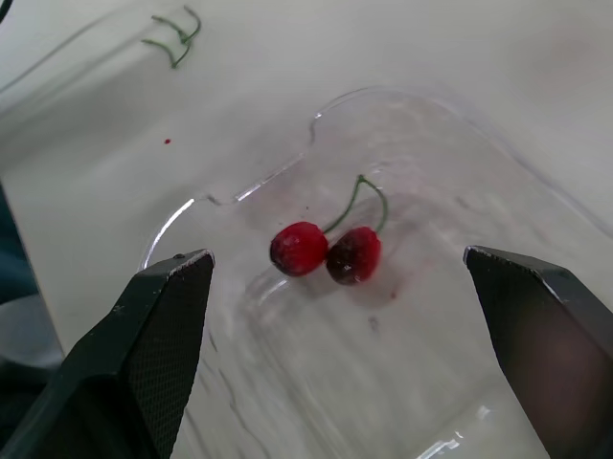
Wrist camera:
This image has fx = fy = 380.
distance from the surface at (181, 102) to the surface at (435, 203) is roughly 0.197 meters
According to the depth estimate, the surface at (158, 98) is 0.288 meters from the camera.
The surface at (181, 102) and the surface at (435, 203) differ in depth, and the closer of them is the surface at (435, 203).
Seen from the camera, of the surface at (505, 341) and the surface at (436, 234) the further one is the surface at (436, 234).
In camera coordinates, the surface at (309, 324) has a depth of 0.198 meters.
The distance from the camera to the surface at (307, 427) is 0.180 meters.
